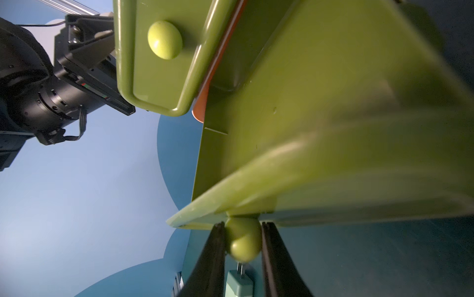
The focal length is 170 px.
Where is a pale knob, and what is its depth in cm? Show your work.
Position in the image: (164, 39)
Opposite edges: (153, 51), (176, 28)
Apparent size = sqrt((176 - 153)^2 + (51 - 28)^2) = 33 px
Real size ≈ 2.1 cm
Depth = focal length * real size / apparent size = 170 * 2.1 / 33 = 10.8 cm
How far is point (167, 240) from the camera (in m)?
0.62
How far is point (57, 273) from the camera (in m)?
0.51
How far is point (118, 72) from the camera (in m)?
0.15
